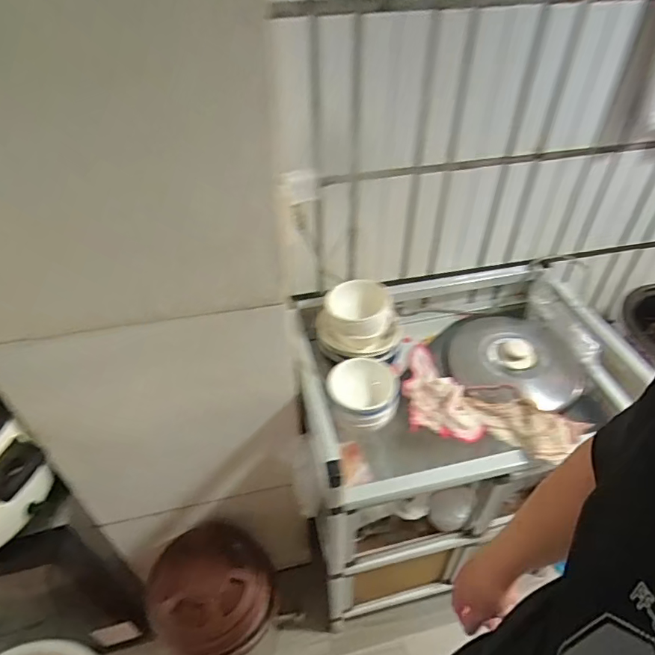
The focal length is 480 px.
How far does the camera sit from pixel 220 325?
3.607 ft

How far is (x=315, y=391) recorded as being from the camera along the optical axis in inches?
31.73

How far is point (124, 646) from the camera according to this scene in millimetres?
1058

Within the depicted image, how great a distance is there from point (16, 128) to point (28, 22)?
0.134 metres

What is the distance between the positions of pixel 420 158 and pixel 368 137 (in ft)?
0.655

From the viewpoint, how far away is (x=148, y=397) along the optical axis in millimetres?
1282

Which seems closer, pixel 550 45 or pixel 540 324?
pixel 550 45

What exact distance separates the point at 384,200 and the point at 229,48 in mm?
453

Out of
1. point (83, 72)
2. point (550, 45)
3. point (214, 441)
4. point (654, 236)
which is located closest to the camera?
point (83, 72)

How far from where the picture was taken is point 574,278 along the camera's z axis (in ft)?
3.554

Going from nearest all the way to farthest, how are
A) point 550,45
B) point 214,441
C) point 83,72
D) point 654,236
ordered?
point 83,72
point 550,45
point 654,236
point 214,441

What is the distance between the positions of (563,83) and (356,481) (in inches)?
31.04

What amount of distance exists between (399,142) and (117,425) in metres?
1.047

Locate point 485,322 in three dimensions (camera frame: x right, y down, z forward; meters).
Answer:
(0.334, -0.010, 1.004)

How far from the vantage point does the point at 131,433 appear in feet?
4.396

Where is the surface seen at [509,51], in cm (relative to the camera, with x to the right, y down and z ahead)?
(32.3, -49.0, 84.2)

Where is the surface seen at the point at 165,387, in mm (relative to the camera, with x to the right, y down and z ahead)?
(-430, 160, 1260)

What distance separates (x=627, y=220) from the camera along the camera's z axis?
1.065m

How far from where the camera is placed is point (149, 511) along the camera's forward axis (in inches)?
57.23

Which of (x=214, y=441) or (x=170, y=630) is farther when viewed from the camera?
(x=214, y=441)

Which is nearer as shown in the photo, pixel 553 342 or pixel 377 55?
pixel 377 55

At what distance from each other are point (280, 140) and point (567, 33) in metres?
0.548

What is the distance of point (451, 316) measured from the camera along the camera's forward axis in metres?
1.072
